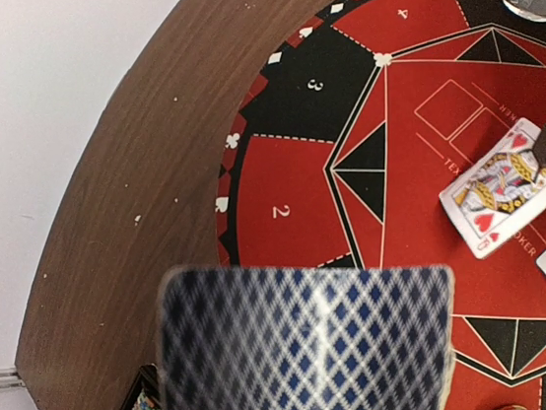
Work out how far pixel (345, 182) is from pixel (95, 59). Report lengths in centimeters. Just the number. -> 37.5
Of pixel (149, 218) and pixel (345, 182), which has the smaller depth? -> pixel (345, 182)
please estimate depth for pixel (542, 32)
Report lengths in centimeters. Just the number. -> 20.1
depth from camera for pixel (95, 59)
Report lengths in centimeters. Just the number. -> 38.1
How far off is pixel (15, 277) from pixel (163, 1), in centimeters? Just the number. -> 46.0
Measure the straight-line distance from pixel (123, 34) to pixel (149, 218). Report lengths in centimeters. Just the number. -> 27.5
